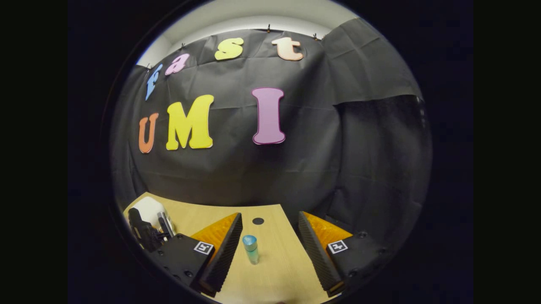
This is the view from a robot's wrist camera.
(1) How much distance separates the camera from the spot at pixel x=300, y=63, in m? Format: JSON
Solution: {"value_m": 0.612}
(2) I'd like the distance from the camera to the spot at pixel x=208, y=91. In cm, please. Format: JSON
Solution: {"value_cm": 61.3}
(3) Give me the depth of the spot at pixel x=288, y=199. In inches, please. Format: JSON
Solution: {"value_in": 32.2}
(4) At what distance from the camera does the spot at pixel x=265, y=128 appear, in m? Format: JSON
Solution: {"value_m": 0.691}
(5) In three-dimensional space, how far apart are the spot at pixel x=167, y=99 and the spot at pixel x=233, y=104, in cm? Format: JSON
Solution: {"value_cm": 48.1}
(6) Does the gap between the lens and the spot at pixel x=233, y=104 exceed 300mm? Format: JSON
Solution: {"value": true}
